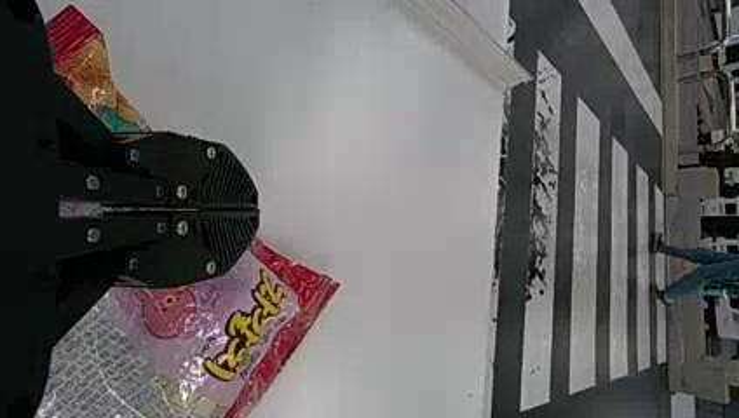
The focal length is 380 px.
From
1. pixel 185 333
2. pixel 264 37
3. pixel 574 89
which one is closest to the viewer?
pixel 185 333

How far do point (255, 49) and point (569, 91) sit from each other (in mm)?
3117

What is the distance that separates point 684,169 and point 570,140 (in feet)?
12.499

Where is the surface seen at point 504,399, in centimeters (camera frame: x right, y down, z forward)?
(69.0, 103.1, 201.0)

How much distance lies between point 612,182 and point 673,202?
2.756 m

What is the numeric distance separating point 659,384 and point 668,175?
9.095ft

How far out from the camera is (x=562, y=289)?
2.620 metres

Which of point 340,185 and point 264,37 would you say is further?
point 340,185

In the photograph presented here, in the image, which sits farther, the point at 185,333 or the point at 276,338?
the point at 276,338

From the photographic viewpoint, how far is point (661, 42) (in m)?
5.570

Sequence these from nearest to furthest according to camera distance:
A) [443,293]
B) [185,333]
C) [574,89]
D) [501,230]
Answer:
[185,333] < [443,293] < [501,230] < [574,89]

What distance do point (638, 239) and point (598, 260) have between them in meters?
1.454

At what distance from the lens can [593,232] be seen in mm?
3120

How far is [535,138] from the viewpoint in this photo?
2.429 meters

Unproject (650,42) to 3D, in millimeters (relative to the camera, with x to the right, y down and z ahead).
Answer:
(3749, -2246, 5105)

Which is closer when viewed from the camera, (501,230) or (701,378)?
(501,230)

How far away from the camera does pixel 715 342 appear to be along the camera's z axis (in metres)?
6.919

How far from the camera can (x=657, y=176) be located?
503.8 centimetres

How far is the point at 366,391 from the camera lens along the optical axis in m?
0.359

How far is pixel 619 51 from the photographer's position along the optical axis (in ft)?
13.071

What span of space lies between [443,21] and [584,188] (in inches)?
119.85

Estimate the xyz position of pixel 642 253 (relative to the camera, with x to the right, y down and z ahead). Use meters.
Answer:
(3.015, 0.522, 4.243)

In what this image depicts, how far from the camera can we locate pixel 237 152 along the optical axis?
28.6cm
